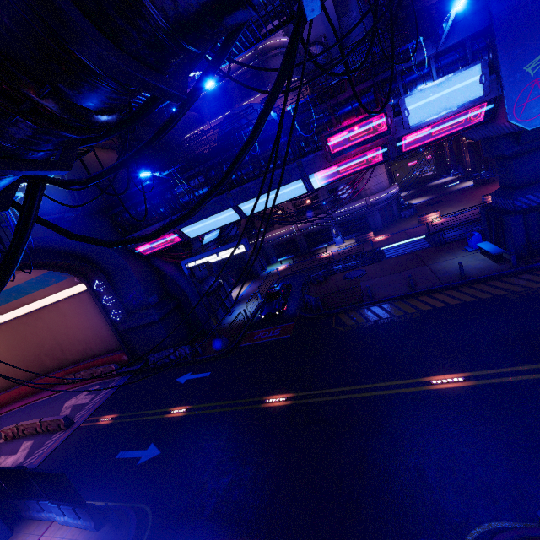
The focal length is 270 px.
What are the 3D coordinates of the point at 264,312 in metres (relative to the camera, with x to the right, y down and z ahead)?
(-0.45, 3.49, 22.12)

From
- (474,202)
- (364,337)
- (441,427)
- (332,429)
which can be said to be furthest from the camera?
(474,202)

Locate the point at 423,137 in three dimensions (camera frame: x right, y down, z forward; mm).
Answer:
(8341, -7198, 14625)

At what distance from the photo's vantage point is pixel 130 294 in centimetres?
2228

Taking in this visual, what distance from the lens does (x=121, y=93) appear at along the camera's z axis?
263 cm

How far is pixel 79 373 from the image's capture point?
25.1m

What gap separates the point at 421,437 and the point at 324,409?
382 centimetres

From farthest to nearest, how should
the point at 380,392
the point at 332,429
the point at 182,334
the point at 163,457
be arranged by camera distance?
1. the point at 182,334
2. the point at 163,457
3. the point at 380,392
4. the point at 332,429

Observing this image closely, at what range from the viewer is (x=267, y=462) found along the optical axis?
10.4m

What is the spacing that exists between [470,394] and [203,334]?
1993 cm

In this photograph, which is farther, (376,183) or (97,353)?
(376,183)

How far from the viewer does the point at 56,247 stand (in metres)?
18.6

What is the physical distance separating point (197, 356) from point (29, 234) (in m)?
17.6

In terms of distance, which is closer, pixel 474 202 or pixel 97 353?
pixel 97 353

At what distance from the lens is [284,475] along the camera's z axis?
9641 mm

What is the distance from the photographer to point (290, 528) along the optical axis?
8.05 m

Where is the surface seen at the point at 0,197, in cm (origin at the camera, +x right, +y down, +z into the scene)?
(-409, -109, 410)

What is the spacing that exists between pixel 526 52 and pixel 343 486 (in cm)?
1905

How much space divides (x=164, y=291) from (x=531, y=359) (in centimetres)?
2373

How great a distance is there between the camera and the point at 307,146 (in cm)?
1595

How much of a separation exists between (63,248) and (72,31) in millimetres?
21681

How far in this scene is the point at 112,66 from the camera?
2.07m
